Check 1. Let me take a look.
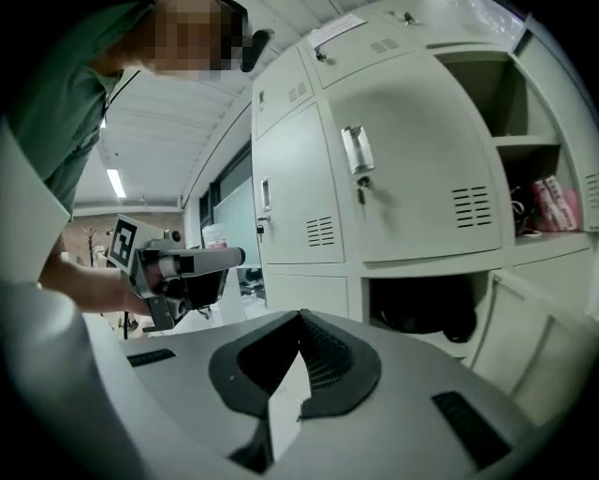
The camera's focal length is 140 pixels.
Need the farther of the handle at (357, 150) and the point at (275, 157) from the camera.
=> The point at (275, 157).
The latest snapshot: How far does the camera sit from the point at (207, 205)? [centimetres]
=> 303.7 centimeters.
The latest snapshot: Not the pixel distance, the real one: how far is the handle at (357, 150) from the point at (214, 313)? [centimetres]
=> 178.7 centimeters.
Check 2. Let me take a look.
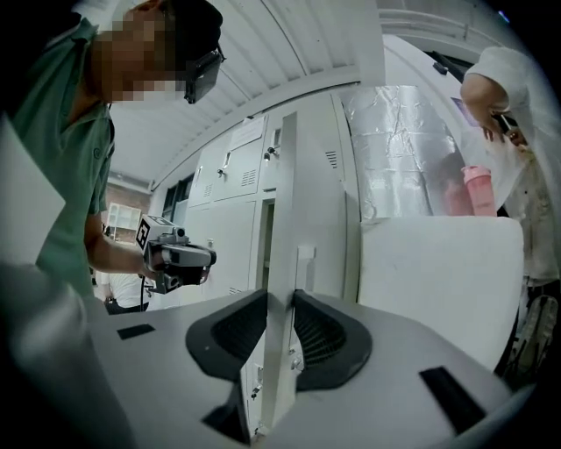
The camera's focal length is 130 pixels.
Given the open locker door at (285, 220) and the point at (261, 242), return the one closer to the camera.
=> The open locker door at (285, 220).
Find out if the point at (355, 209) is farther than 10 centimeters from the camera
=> Yep.
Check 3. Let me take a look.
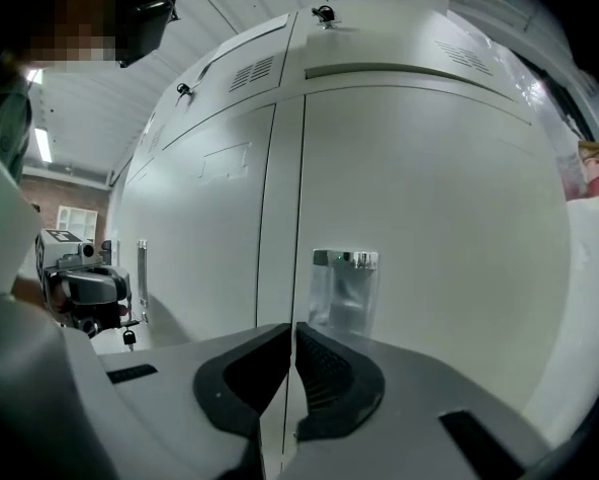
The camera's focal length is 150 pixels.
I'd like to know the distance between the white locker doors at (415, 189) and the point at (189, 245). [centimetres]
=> 19.2 centimeters.
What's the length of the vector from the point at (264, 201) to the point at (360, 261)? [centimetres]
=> 7.7 centimeters.
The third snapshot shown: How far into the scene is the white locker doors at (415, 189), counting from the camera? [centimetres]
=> 7.9 centimeters.
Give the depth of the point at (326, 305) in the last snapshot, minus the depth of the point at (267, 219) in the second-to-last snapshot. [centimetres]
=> -33.7 centimeters.
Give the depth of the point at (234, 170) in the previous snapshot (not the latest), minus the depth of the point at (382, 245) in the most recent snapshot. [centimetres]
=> 45.6 centimeters.
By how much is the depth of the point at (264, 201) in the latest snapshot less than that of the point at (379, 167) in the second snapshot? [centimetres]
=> 19.3 centimeters.
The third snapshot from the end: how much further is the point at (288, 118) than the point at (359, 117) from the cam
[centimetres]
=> 12.4 centimeters.
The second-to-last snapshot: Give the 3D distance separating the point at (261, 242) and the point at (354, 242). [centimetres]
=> 27.0 centimeters.
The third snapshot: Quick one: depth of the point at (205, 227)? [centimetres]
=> 12.8 centimeters.
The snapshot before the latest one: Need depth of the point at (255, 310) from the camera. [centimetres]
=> 8.8 centimeters.
